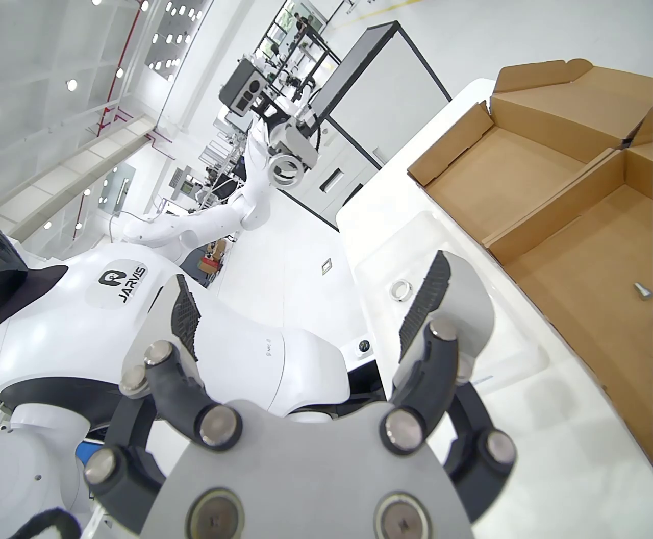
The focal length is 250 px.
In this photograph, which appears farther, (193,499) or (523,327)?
(523,327)

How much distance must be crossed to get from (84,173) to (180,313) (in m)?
5.957

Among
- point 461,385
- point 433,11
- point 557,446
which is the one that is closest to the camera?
point 461,385

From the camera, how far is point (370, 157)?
975 mm

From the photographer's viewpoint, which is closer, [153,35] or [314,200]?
[314,200]

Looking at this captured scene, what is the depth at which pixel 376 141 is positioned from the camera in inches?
37.57

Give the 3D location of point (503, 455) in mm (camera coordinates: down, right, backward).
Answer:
(49, 50, -57)

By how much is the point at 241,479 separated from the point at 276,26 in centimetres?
560.6

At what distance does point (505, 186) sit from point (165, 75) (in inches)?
255.73

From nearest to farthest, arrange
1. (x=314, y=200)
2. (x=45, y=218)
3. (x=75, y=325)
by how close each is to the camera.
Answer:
(x=75, y=325) → (x=314, y=200) → (x=45, y=218)

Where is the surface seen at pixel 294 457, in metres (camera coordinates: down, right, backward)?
(0.041, -0.003, -0.051)

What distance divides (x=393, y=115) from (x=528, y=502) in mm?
1079

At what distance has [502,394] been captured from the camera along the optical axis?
317 mm

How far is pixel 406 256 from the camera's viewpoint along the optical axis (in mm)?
575

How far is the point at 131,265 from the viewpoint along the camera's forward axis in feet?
1.291

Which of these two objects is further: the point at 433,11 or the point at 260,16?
the point at 260,16

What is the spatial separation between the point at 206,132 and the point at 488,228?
619.7 centimetres

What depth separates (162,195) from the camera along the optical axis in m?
5.800

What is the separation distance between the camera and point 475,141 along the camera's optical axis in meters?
0.550

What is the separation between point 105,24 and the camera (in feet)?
12.062

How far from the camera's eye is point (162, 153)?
18.352ft

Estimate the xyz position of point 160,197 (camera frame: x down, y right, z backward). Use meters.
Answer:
(-1.525, -3.555, -5.808)

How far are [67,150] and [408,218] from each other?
6462 millimetres
